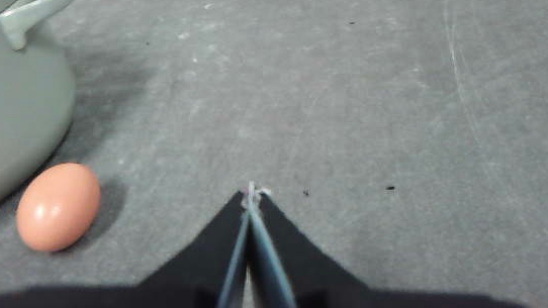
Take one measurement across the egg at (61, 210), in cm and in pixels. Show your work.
True span ≈ 4.5 cm
Edge pixels: (32, 181), (84, 232)
Apparent span = sqrt((84 - 32)^2 + (232 - 181)^2) = 73 px
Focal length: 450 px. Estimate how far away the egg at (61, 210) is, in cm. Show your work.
Distance from the camera = focal length * true span / apparent span = 450 * 4.5 / 73 = 27.7 cm
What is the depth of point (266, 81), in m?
0.407
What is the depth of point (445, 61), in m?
0.394
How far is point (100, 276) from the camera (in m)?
0.260
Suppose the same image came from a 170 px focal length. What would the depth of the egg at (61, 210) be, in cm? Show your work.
Distance from the camera = focal length * true span / apparent span = 170 * 4.5 / 73 = 10.5 cm
